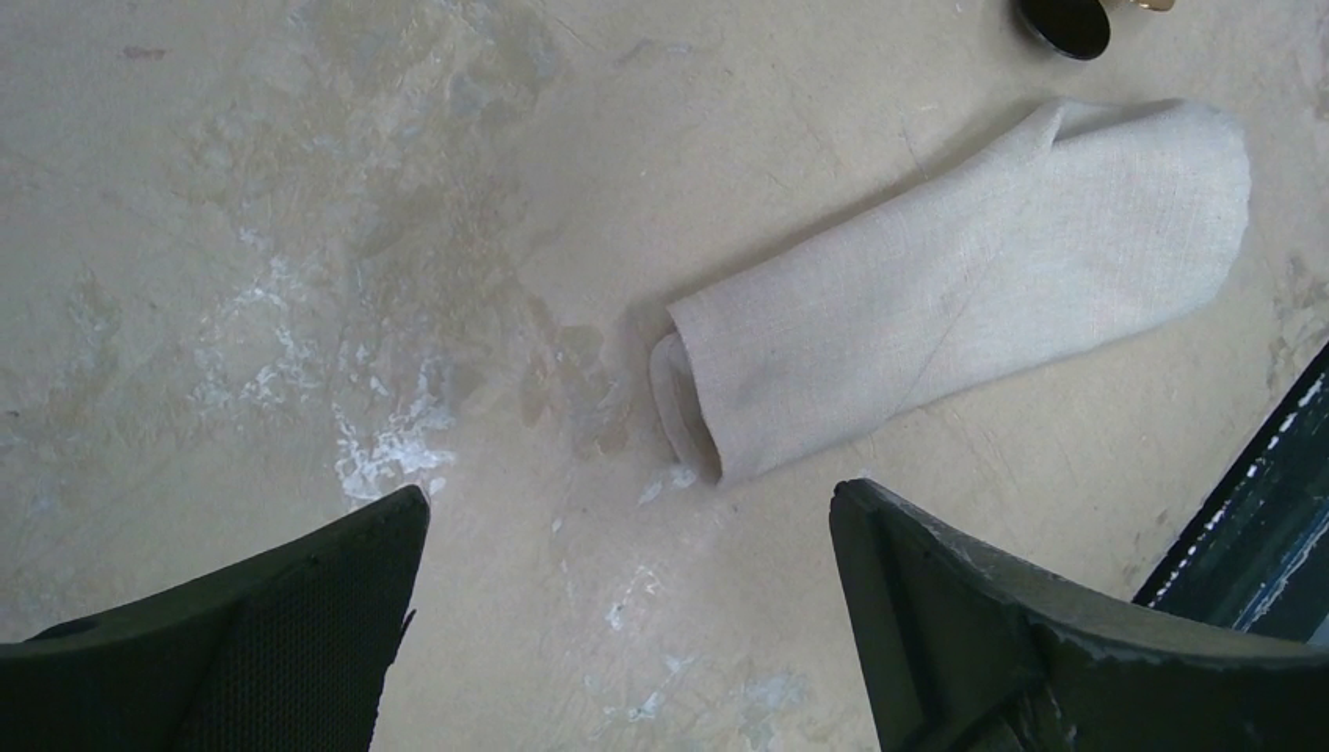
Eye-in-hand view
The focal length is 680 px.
End to end, the cloth at [1063, 243] spans about 27.5 cm.
Looking through the camera, the cloth at [1063, 243] is about 30.7 cm away.
